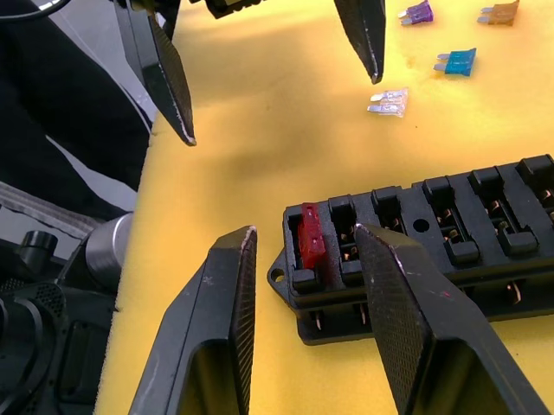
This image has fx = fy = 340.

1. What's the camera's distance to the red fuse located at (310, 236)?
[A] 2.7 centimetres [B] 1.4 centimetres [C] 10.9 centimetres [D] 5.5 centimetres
C
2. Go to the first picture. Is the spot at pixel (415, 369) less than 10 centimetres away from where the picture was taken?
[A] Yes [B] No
A
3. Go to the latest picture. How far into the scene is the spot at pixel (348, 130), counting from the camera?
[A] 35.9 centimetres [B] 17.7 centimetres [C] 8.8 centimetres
B
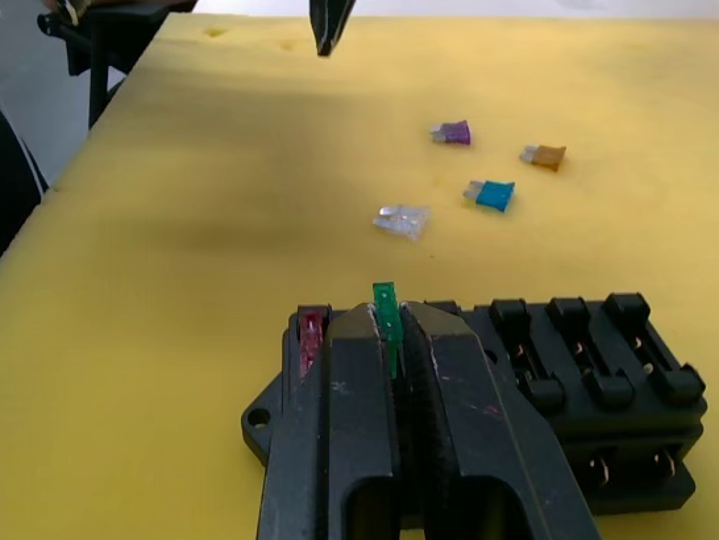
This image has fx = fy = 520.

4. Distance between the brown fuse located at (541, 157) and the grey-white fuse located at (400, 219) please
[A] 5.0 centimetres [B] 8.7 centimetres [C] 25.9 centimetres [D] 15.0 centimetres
B
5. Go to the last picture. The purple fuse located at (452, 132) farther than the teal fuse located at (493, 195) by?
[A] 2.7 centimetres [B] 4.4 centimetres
B
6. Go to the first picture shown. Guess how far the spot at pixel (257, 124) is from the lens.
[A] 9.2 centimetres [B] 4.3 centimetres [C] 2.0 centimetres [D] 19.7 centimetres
D
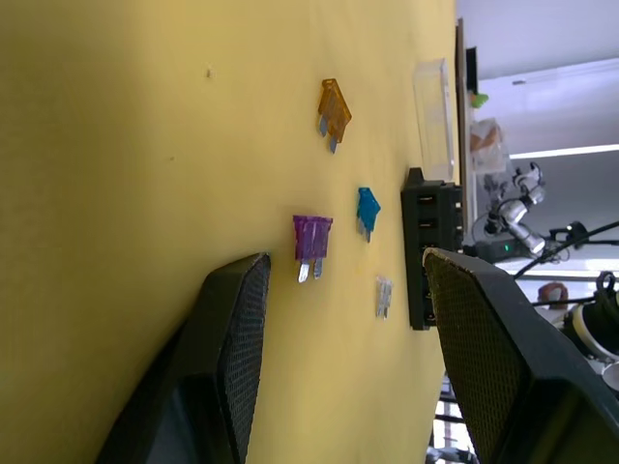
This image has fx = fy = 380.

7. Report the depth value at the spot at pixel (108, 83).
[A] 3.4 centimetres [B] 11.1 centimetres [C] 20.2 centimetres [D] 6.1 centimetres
D
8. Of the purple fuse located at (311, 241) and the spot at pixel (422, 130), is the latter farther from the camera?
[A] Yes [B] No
A
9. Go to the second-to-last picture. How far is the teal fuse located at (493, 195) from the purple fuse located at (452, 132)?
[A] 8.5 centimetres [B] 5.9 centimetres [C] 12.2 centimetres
B
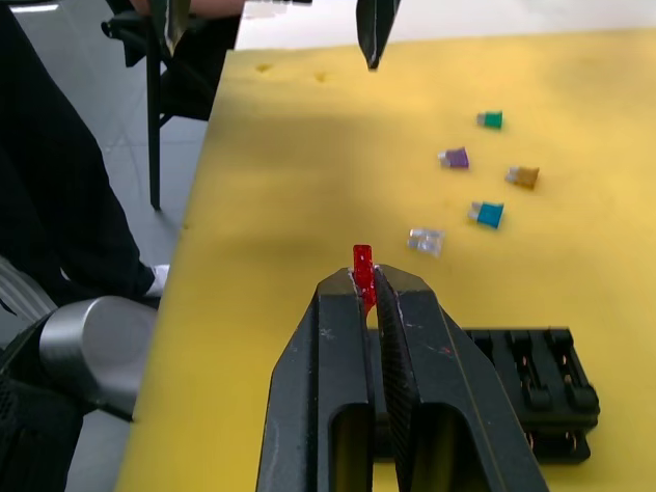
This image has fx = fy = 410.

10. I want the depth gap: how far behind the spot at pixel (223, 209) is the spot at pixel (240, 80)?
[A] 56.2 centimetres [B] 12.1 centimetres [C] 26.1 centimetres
B
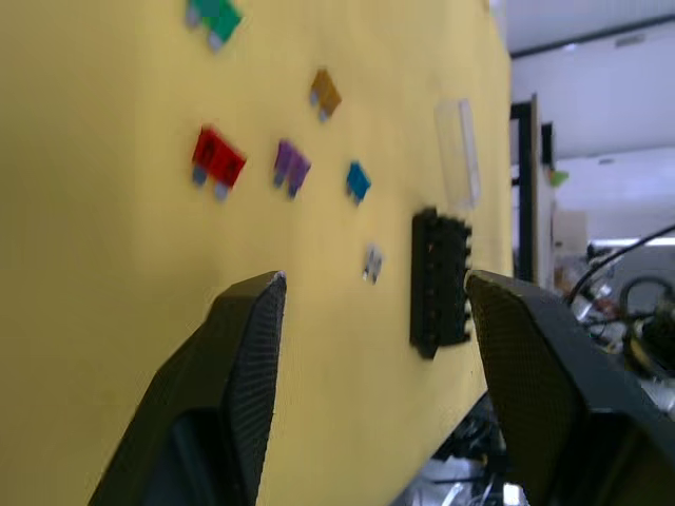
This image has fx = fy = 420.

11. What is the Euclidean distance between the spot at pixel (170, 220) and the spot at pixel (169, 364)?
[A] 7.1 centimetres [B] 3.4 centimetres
A
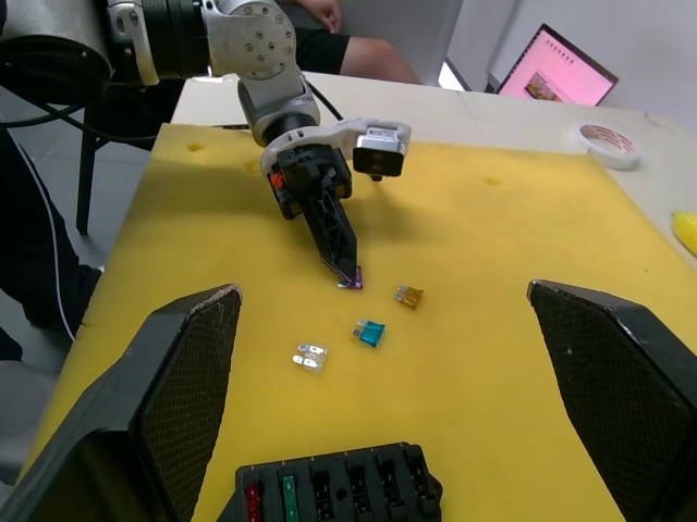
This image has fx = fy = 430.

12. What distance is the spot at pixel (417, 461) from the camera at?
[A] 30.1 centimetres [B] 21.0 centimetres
B
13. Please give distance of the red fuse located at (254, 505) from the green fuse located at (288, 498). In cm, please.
1.4 centimetres
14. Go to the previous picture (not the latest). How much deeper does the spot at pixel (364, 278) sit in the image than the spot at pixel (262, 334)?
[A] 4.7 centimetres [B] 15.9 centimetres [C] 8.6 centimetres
B
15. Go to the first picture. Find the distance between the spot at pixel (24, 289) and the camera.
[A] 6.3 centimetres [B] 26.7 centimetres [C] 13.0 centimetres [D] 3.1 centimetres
B
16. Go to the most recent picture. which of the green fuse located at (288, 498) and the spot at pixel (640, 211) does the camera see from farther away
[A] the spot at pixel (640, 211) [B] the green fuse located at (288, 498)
A
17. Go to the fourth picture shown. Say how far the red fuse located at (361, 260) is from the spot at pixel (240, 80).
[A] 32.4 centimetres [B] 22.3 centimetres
A
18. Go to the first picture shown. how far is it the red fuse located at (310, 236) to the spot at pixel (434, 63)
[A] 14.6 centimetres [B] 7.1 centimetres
A
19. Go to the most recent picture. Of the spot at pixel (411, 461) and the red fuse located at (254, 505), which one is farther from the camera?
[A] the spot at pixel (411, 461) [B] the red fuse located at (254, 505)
A
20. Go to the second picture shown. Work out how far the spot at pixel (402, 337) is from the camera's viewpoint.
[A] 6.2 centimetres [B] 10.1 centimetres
B
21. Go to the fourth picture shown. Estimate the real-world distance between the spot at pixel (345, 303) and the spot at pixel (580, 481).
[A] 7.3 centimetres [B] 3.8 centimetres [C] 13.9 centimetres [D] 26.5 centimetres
C
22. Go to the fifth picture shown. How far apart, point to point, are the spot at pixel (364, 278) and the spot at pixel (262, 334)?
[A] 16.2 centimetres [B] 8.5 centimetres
A
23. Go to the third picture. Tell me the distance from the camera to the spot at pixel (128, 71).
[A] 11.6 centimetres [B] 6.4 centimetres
B
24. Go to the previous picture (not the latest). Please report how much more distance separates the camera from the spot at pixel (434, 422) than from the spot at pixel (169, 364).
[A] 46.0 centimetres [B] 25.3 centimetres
B
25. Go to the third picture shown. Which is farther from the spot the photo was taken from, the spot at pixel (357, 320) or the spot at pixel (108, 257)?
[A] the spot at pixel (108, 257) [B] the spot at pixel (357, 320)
B
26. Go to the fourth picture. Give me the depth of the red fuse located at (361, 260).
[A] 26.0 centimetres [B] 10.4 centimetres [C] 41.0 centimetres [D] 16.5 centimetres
B
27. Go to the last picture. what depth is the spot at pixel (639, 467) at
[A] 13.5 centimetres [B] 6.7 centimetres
B
